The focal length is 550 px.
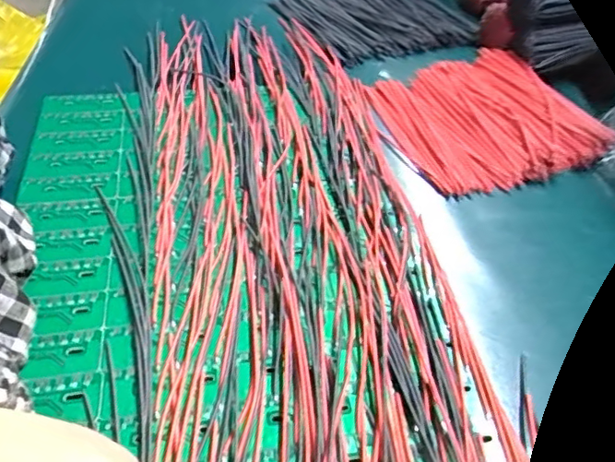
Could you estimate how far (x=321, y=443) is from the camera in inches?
7.57

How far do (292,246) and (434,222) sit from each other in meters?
0.076

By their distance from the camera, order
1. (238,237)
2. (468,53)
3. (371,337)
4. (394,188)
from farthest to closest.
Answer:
1. (468,53)
2. (394,188)
3. (238,237)
4. (371,337)

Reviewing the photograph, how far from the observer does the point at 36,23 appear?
2.900 ft

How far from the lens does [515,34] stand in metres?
0.378

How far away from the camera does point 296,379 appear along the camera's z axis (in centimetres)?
21.2

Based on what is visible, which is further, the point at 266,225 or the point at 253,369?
the point at 266,225

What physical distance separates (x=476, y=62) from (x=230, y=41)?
0.586 feet

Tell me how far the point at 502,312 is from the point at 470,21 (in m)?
0.266

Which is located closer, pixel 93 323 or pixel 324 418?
pixel 324 418

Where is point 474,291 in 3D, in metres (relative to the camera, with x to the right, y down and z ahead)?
(0.076, 0.028, 0.250)

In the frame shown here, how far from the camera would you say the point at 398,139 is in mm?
325

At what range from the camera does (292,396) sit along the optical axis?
206 millimetres

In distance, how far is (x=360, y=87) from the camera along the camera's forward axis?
364 millimetres

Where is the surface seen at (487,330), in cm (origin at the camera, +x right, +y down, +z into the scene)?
(7.7, 4.3, 23.6)

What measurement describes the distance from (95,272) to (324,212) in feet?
0.362

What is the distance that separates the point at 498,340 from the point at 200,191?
6.33 inches

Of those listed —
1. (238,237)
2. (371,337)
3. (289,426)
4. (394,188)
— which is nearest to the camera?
(289,426)

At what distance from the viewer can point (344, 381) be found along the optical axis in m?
0.211

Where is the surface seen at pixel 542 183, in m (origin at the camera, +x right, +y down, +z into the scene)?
(0.130, -0.027, 0.304)

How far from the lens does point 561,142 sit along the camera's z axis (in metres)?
0.316

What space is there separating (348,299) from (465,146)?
132 mm

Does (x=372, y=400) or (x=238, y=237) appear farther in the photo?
(x=238, y=237)
